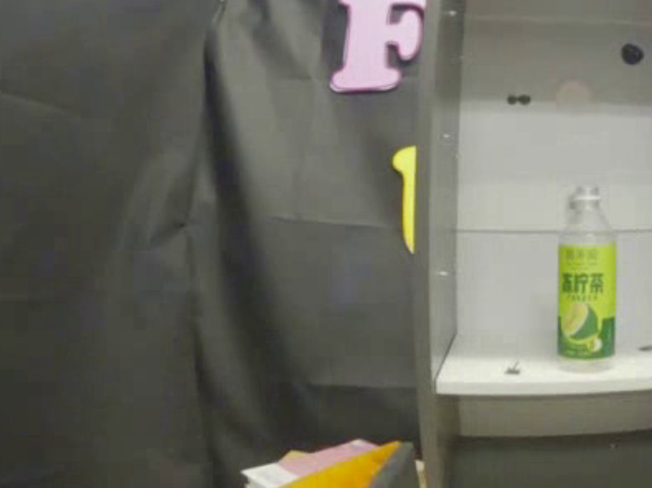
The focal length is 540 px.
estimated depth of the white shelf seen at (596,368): 0.50 meters
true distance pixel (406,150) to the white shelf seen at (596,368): 0.82 meters
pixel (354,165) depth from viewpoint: 1.24 meters
